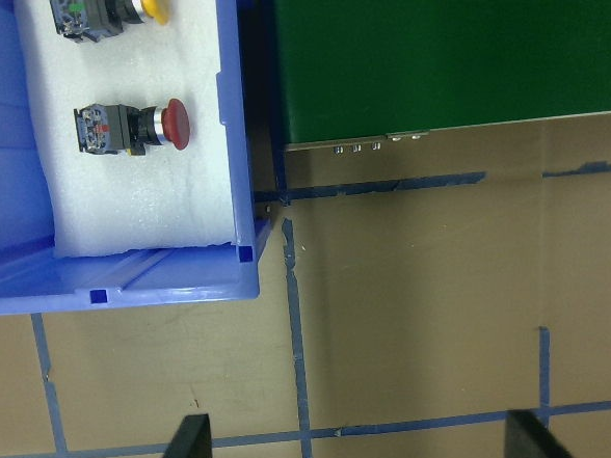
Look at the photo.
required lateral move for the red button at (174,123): left
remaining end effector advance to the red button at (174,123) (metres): 0.22
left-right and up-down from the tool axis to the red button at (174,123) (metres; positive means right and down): (-0.12, -0.13)
